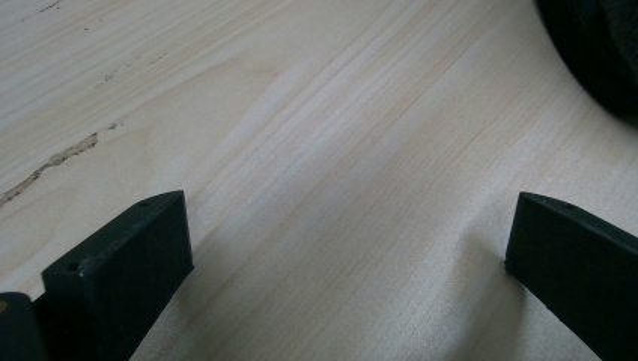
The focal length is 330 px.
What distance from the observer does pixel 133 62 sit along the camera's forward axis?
0.135m

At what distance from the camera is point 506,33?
14.3 cm

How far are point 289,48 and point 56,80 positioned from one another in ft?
0.312

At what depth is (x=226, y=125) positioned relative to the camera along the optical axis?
12.1 cm

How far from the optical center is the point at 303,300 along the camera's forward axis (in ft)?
0.308

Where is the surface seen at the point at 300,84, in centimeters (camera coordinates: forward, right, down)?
(13.0, -0.8, -3.8)

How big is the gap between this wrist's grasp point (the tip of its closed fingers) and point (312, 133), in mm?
28

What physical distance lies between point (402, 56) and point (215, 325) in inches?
4.81

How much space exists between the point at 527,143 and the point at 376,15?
0.085m

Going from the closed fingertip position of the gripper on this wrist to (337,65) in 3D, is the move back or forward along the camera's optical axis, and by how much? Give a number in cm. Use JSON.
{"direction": "forward", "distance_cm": 2.1}

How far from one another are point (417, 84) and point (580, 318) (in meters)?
0.093

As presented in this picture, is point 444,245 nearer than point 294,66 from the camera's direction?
Yes

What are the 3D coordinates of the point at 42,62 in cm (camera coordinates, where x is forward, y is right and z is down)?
(13.5, -11.5, -4.9)

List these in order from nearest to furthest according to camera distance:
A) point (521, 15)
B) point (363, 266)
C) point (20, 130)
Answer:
point (363, 266), point (20, 130), point (521, 15)

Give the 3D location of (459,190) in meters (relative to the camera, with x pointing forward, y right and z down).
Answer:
(0.110, 0.047, 0.003)

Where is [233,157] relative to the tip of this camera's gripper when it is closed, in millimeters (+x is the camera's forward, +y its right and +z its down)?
(2, -40, -16)

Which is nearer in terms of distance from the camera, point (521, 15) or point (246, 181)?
point (246, 181)

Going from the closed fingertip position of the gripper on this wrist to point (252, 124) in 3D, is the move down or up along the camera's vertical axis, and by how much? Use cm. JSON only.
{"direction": "up", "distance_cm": 2.9}

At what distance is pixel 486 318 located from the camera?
9.2 cm

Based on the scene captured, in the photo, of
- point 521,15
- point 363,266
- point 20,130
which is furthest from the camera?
point 521,15

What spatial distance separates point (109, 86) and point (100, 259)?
3.95 inches

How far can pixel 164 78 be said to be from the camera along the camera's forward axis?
0.131 metres

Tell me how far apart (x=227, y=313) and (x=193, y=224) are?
0.099 feet

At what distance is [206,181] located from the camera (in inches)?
4.36

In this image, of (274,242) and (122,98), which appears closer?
(274,242)

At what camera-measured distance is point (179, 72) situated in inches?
5.22

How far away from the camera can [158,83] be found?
13.0 centimetres
